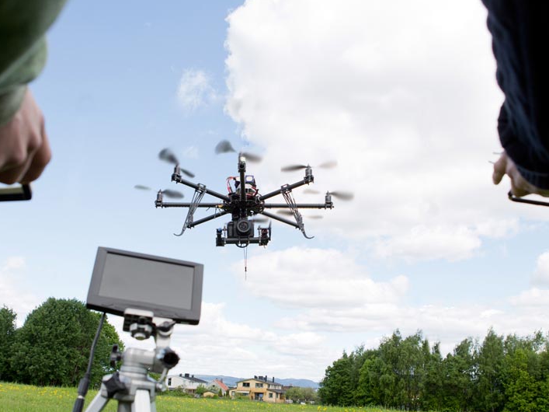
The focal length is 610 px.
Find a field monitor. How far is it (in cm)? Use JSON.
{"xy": [146, 285], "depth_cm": 108.9}
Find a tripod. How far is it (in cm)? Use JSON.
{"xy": [128, 410], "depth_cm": 110.2}
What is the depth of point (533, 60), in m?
0.527
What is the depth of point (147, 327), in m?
1.068
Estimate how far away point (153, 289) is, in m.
1.092
